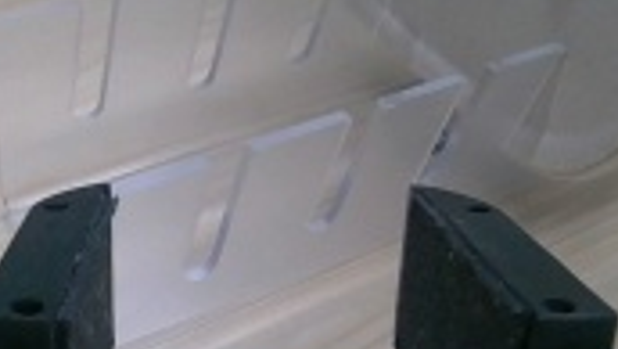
What is the distance between the camera and the surface at (432, 232)? Answer: 4.0 in.
The surface at (167, 156) is how far from the camera? Answer: 10.1 in.
How far away from the viewer does the surface at (551, 73) sit? Answer: 9.2 in.
Tell me how far it is between the surface at (551, 73) and the surface at (379, 203). Answer: 2.4 in.
Is the surface at (569, 181) in front of the surface at (379, 203), as seen from the camera? Answer yes or no. Answer: No.
I need the actual distance from the surface at (569, 181) to the surface at (1, 149), not the on-screen one. Answer: 7.8 in.
distance from camera to the surface at (224, 23)? Answer: 9.3 in.
